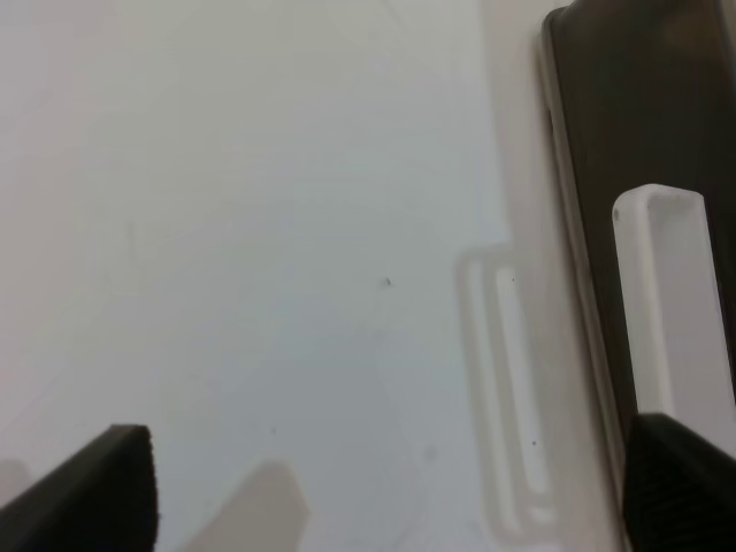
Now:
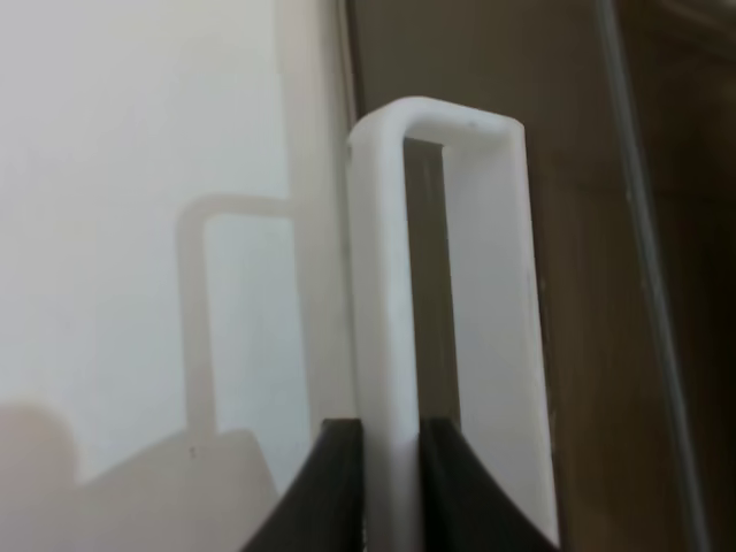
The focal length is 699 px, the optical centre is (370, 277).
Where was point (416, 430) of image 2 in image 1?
moved
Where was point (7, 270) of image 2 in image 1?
[127, 292]
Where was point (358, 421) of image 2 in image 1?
on the gripper
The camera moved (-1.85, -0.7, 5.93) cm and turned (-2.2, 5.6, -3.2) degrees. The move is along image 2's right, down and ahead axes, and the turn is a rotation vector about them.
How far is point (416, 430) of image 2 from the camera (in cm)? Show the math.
In image 1: it moved, so can't triangulate
Estimated depth ≈ 10.9 cm
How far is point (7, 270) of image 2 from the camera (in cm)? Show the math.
In image 1: (127, 292)
Lens distortion: small
With the camera's turn undone = (127, 292) rotated by (2.2, -5.6, 3.2) degrees = (48, 249)
Shift in x = 48 − 7 = 41 px
Pixels from centre = 48 − 370 = -322 px
Depth = (focal length × move right − pixels from centre × move ahead) ÷ shift = (699 × (-1.85) − (-322) × 5.93) ÷ 41 = (-1293.15 − (-1909.46)) ÷ 41 = 616.31 ÷ 41 = 15.0 cm
